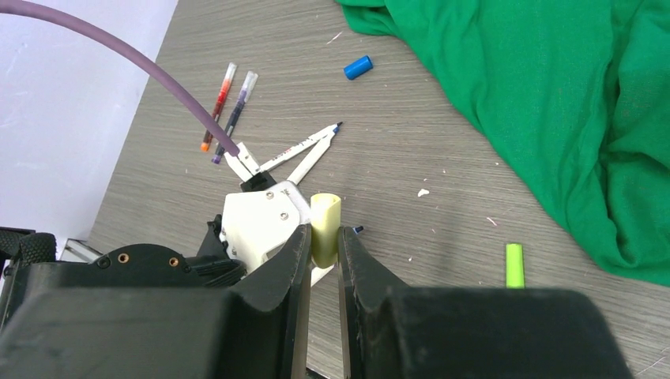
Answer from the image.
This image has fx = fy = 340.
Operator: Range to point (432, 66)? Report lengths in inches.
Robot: 12.6
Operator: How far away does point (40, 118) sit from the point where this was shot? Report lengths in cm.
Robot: 57.7
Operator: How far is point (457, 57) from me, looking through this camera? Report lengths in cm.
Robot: 30.4
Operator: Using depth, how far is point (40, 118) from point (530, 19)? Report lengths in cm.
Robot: 72.6
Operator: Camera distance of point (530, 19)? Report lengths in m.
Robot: 0.288
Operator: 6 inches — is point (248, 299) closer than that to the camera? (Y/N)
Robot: Y
